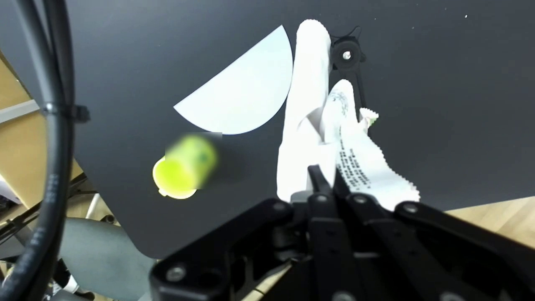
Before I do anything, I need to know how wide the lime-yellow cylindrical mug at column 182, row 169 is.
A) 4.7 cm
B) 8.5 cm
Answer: B) 8.5 cm
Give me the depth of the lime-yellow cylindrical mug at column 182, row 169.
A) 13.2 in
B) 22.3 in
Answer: B) 22.3 in
